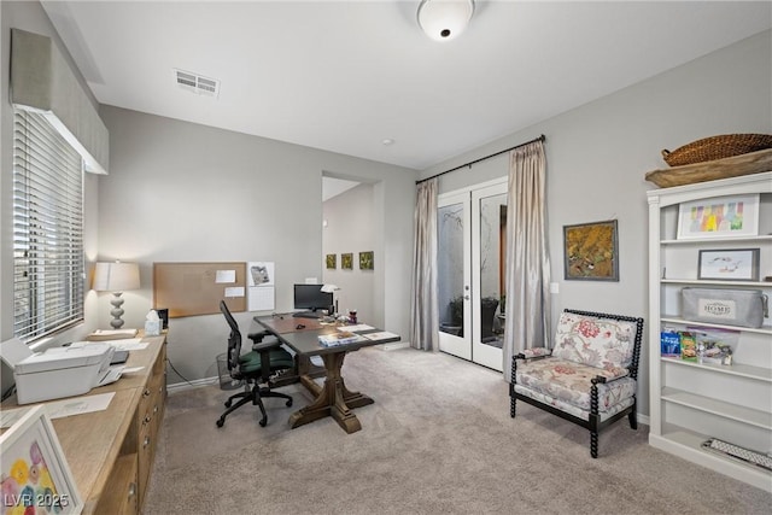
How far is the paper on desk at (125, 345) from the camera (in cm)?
239.5
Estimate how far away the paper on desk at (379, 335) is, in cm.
281.8
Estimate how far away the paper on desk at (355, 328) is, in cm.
313.5
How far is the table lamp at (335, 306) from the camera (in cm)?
355.7
